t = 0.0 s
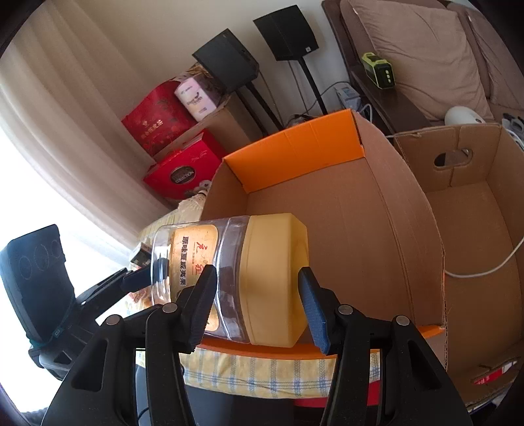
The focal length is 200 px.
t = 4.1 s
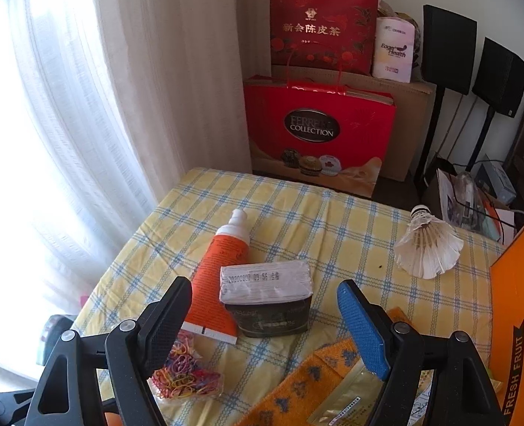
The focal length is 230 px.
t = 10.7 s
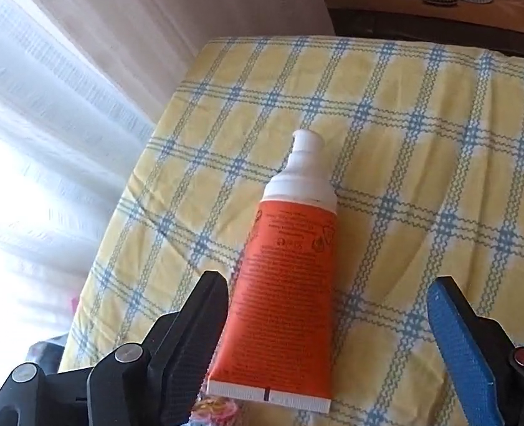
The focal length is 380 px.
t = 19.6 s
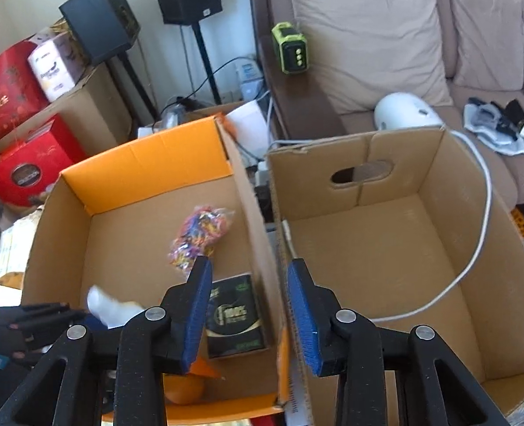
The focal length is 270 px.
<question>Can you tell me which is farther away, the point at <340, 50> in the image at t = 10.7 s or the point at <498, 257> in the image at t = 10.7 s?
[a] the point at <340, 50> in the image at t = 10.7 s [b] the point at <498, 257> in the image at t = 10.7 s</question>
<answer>a</answer>
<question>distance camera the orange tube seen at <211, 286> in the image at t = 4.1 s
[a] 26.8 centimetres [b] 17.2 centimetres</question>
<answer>b</answer>
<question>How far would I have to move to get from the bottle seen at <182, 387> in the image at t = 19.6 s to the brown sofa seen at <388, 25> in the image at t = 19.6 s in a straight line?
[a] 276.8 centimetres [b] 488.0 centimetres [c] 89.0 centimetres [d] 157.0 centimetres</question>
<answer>c</answer>
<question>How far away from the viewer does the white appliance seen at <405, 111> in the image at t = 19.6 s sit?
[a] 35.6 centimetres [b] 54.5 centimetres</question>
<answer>b</answer>
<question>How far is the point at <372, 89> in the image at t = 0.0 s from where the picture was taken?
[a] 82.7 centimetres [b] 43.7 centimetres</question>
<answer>b</answer>
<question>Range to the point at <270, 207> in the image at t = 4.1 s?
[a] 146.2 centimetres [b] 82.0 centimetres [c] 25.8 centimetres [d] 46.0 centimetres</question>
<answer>c</answer>
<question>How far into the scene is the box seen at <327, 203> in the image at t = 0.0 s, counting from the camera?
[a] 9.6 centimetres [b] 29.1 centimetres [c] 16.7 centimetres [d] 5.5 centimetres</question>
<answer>b</answer>
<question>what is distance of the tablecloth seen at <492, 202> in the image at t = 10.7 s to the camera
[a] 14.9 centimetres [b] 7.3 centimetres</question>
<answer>a</answer>
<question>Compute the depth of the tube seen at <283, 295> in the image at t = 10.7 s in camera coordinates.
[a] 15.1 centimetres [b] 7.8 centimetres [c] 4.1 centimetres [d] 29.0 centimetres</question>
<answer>a</answer>
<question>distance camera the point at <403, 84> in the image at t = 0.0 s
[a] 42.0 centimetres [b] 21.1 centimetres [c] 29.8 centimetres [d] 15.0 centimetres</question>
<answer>a</answer>
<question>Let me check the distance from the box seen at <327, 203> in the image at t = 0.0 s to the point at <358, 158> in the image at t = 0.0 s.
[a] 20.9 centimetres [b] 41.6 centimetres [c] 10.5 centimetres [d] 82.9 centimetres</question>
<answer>c</answer>
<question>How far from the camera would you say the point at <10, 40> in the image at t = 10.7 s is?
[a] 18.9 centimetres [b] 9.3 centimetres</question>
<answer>a</answer>
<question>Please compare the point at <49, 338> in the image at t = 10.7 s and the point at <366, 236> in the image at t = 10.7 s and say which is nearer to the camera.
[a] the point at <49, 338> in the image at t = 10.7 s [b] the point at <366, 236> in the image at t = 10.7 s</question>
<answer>b</answer>
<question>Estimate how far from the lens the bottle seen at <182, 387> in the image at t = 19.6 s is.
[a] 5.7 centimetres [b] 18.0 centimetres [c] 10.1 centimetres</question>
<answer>b</answer>
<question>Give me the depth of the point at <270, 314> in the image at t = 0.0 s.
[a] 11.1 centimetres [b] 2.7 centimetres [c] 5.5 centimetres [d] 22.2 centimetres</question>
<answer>a</answer>
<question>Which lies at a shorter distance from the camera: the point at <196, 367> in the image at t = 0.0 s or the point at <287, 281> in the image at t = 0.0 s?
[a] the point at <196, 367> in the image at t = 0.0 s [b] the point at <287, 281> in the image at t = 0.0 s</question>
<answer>b</answer>
